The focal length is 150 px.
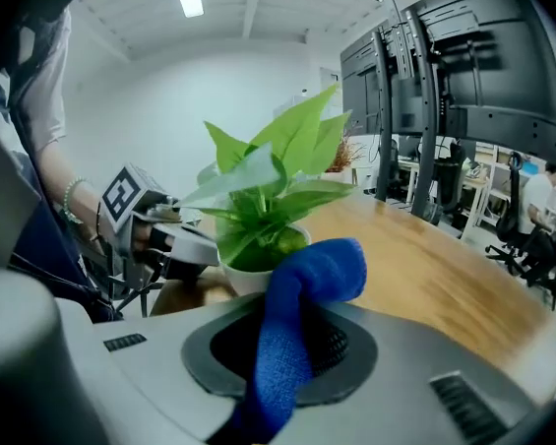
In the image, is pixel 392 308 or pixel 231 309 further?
pixel 392 308

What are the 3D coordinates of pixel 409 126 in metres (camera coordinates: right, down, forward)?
(0.544, -0.404, 0.422)

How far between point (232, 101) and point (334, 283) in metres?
2.231

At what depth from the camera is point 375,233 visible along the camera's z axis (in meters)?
0.279

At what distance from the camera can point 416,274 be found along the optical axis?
0.165 metres

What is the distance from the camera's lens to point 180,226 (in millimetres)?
192

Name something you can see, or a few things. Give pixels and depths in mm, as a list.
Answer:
- blue cloth [292,347]: 65 mm

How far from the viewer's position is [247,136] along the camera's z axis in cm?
175.8

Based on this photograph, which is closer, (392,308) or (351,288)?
(351,288)

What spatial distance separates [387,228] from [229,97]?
7.200 feet

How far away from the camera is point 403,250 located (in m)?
0.216

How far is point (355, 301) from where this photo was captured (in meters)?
0.154

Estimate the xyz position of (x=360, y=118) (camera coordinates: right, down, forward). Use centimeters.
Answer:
(49.4, -63.5, 71.6)

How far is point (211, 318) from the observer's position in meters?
0.066

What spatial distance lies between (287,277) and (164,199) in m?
0.201

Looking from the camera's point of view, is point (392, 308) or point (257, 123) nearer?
point (392, 308)

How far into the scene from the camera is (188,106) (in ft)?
4.782

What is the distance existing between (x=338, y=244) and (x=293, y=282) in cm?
4.5
